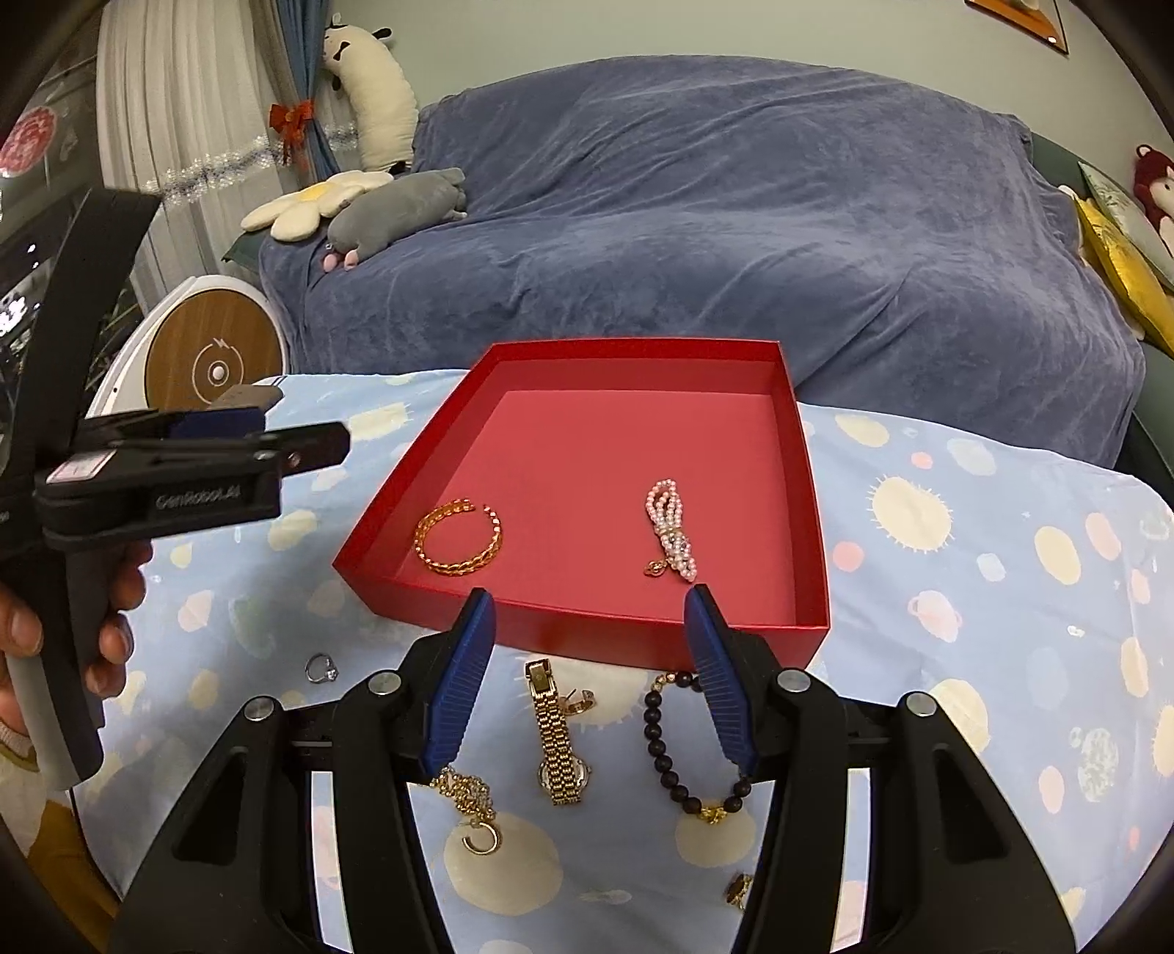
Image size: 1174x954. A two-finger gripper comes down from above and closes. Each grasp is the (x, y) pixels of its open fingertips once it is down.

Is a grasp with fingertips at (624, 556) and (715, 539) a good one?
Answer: Yes

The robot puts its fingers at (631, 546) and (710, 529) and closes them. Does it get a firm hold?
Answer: Yes

